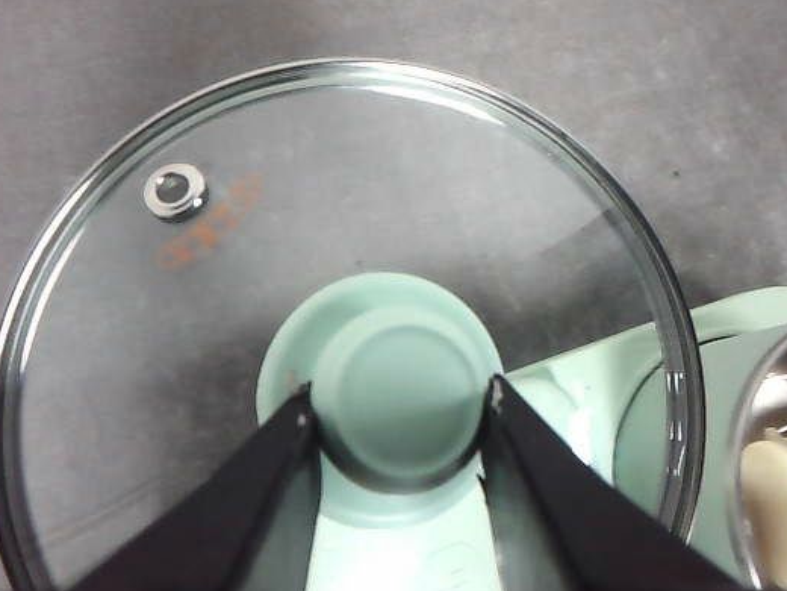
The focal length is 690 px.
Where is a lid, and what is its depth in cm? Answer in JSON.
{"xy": [462, 164], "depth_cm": 42.7}
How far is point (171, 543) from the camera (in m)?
0.07
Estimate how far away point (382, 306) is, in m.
0.12
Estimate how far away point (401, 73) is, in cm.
16.4
